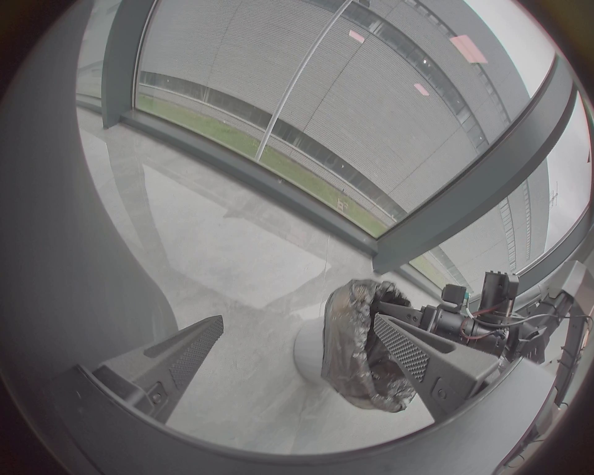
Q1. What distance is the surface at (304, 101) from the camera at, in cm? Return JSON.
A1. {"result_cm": 41.1}

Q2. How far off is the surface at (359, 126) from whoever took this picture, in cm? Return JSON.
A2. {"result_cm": 43.8}

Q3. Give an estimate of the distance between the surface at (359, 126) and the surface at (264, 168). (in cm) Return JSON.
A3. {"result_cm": 38.6}

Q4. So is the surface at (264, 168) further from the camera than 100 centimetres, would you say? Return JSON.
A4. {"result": false}

